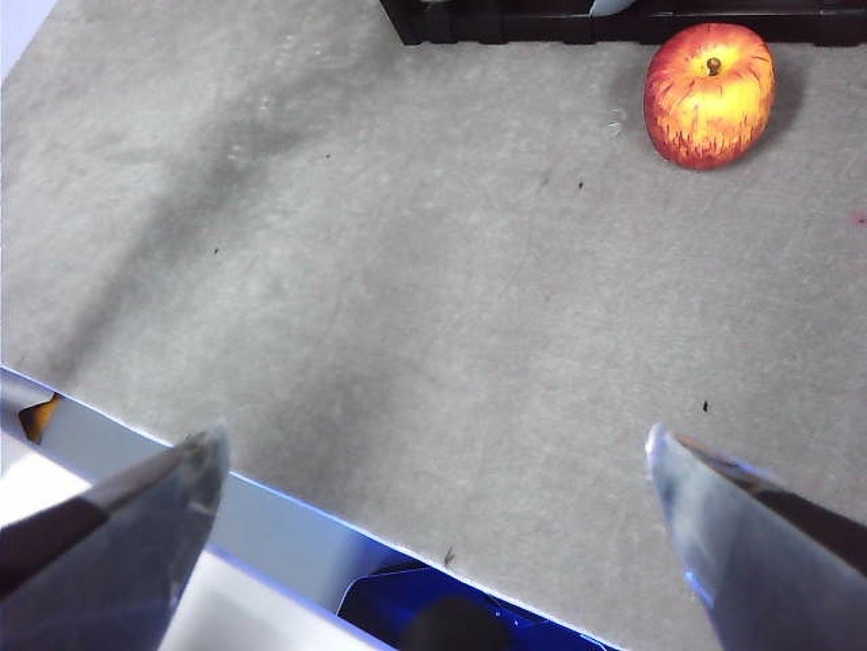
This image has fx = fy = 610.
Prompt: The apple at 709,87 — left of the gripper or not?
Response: No

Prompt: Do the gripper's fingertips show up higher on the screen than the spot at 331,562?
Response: Yes

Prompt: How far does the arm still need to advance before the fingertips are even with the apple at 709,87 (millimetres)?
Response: 238 mm

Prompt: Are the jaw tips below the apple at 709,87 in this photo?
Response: Yes

